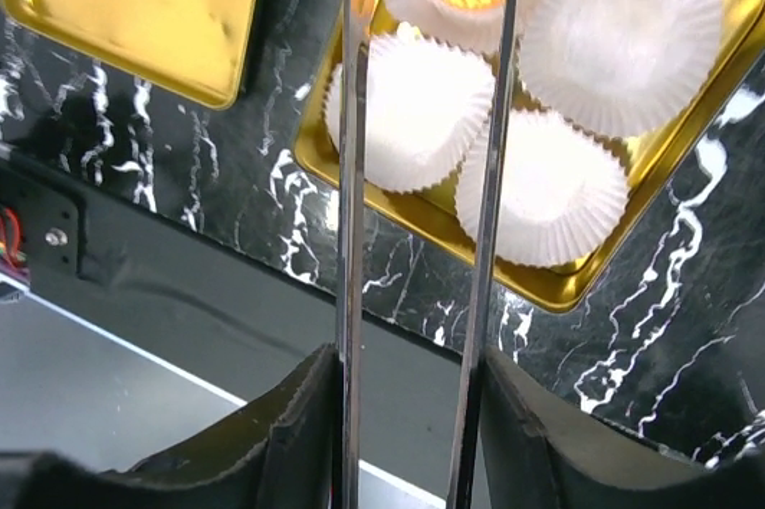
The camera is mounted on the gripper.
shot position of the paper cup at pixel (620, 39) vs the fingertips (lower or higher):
Higher
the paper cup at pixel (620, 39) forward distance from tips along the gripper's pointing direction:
17.0 cm
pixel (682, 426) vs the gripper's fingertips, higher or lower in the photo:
Lower
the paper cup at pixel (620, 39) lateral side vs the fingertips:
Right
